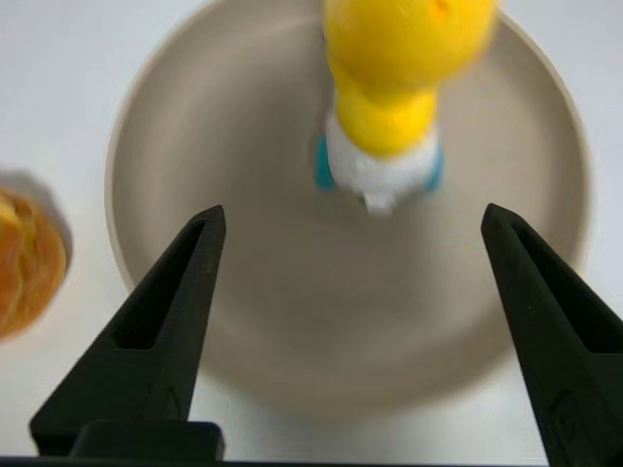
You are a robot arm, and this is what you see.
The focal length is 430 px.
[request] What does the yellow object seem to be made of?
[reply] Smooth, shiny plastic or rubber
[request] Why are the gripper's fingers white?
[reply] The gripper's fingers are actually black, not white.
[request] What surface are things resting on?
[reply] A plain white surface
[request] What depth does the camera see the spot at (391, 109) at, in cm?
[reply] 14.8 centimetres
